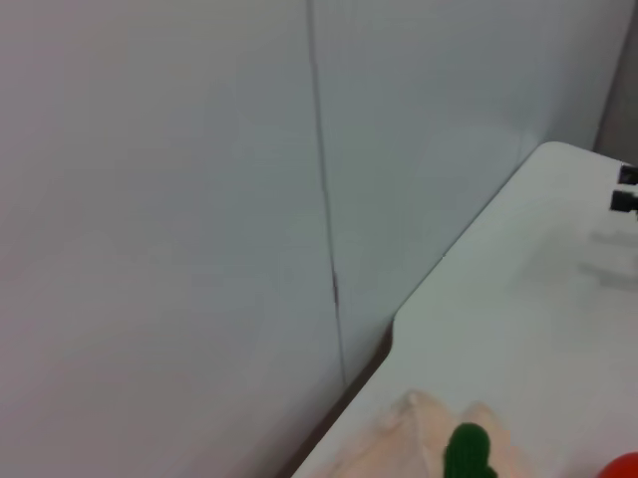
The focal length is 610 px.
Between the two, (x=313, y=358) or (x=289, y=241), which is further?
(x=313, y=358)

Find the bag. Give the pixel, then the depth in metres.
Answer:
[439,438], 0.565 metres

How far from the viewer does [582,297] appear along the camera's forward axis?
0.66 meters

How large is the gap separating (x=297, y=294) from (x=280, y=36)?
0.685 feet

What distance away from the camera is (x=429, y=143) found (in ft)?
1.85

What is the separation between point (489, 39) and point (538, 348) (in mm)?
308

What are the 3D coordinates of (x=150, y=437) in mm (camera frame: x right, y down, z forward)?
(-107, 130, 404)

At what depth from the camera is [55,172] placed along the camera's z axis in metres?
0.27

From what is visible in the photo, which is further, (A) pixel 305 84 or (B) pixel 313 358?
(B) pixel 313 358

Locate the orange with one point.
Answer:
(626, 468)

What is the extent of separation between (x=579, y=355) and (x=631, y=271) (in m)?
0.13

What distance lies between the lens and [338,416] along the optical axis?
638mm

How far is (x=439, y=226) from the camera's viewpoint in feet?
2.20

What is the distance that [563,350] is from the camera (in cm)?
61.5

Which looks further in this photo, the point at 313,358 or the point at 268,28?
the point at 313,358

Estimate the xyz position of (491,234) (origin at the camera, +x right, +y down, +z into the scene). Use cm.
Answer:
(21.7, -0.9, 73.6)

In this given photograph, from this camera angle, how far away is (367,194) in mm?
507

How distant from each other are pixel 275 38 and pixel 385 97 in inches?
5.66

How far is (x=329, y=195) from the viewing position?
0.46 meters
